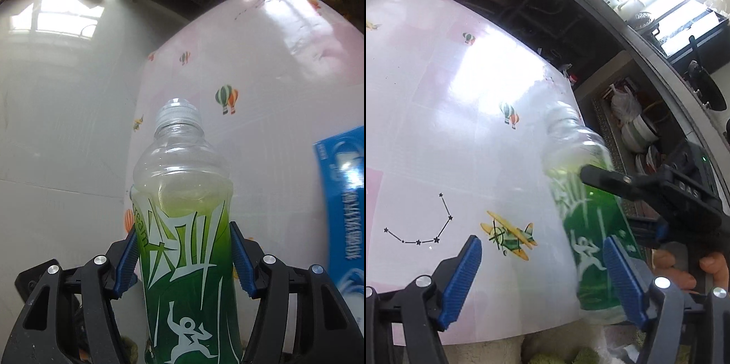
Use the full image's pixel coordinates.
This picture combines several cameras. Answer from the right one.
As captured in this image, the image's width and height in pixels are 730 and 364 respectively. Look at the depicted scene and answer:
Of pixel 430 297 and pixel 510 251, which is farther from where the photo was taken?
pixel 510 251

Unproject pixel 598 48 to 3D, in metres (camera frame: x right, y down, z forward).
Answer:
(0.368, -0.962, 1.296)

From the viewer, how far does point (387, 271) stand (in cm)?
12.8

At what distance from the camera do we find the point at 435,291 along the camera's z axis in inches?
2.69

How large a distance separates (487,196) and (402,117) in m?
0.138

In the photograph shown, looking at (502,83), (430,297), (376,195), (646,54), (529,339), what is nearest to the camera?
(430,297)

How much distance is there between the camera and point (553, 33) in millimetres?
1225

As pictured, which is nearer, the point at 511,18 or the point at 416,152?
the point at 416,152

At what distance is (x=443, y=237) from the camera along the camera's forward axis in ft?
0.588

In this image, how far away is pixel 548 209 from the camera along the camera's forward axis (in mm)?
289

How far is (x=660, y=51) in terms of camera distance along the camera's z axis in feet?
3.350

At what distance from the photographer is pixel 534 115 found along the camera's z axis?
1.217ft

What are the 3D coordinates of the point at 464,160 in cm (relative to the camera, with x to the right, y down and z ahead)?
(-9.5, -2.6, 23.3)

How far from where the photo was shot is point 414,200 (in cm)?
17.4

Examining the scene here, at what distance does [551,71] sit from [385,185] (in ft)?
1.651

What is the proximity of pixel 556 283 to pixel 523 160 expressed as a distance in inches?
6.66

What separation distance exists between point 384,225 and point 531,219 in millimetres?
169
